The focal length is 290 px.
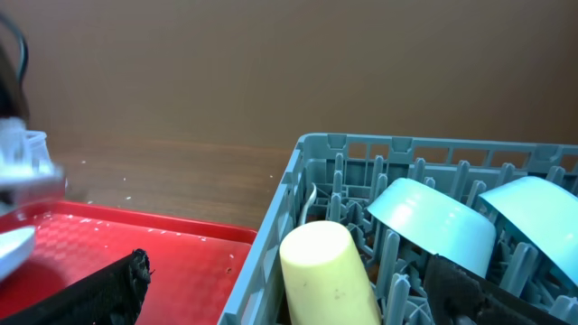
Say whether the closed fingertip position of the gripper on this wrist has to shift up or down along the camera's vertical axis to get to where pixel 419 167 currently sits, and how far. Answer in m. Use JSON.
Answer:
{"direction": "up", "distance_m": 0.026}

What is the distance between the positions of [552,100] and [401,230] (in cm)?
47.6

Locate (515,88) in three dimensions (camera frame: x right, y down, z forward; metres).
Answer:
(0.404, -0.128, 0.511)

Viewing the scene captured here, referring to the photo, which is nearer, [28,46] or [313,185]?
[313,185]

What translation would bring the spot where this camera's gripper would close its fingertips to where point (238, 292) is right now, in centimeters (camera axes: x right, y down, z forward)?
(-3.1, 5.1, 9.6)

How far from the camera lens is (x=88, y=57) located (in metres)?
0.70

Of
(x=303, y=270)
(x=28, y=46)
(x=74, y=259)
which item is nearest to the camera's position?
(x=303, y=270)

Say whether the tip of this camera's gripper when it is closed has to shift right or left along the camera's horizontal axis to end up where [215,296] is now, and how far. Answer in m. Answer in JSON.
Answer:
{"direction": "left", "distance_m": 0.074}

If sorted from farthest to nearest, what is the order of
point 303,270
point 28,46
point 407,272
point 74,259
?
point 28,46
point 74,259
point 407,272
point 303,270

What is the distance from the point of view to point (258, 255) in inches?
8.70

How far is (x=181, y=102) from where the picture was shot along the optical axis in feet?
2.25

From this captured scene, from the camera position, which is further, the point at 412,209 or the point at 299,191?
the point at 299,191

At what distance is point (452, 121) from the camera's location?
56.0 centimetres

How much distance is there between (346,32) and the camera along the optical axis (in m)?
0.54

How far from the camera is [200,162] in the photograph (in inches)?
24.03

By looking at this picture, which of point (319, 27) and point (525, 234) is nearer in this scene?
point (525, 234)

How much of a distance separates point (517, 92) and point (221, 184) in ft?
1.80

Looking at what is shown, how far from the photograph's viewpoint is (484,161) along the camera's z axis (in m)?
0.42

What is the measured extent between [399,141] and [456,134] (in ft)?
0.71

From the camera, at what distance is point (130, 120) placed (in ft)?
2.44

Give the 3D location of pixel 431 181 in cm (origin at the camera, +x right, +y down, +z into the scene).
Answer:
(20.7, 2.9, 41.7)

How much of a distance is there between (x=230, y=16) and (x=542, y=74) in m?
0.57

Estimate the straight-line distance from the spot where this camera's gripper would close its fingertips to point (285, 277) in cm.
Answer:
13.9

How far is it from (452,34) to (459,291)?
547mm

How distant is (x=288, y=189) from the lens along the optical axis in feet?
1.09

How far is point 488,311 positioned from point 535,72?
1.966 ft

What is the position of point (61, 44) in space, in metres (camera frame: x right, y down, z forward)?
(-0.542, -0.282, 0.700)
